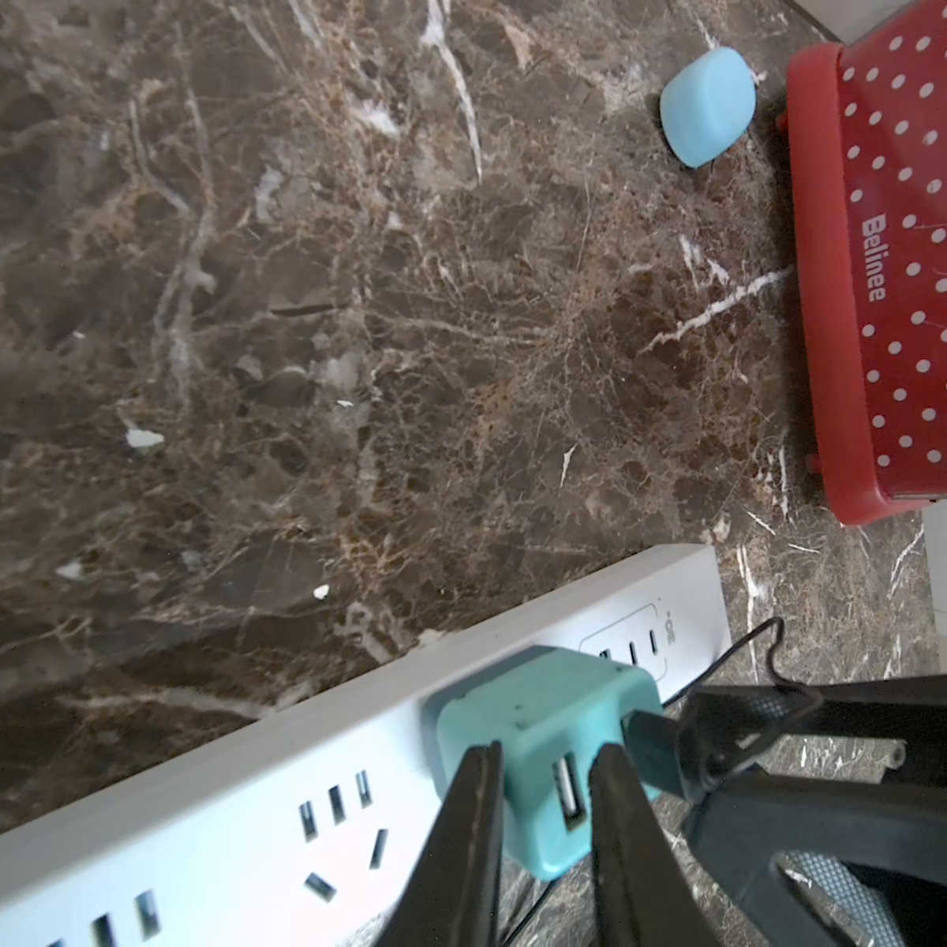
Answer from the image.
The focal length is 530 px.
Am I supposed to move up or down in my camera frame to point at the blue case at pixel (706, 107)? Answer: Up.
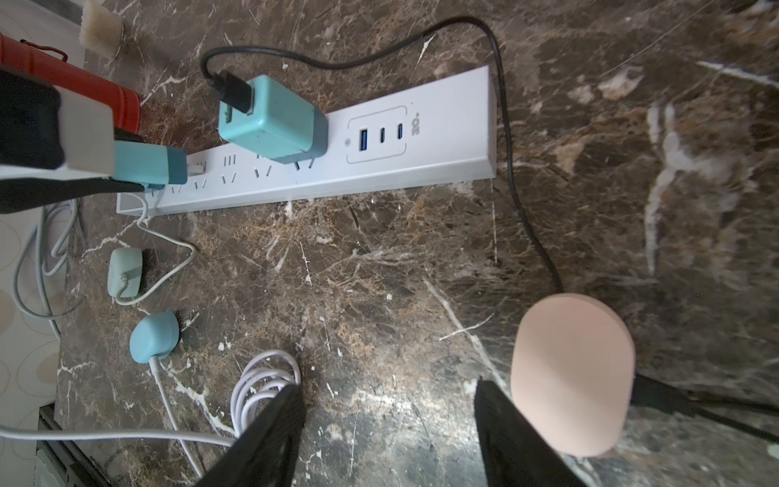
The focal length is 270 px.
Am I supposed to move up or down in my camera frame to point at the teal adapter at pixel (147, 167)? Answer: Up.
